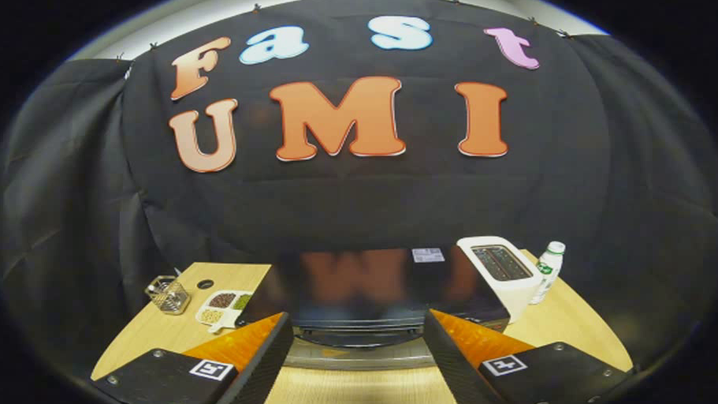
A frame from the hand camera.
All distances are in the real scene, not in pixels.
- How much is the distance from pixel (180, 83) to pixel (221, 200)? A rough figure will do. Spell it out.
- fifty-six centimetres
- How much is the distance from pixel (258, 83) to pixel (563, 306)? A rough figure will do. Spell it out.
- one hundred eleven centimetres
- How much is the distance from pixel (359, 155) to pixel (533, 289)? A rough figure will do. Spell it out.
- sixty centimetres
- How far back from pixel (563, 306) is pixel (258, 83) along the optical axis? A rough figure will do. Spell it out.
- twenty-seven centimetres
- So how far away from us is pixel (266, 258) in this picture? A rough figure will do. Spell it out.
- ninety centimetres
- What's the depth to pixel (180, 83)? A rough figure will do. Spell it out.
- sixty-nine centimetres
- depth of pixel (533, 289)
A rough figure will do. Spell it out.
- thirty-five centimetres
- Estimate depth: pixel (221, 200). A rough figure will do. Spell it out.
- eighty-four centimetres
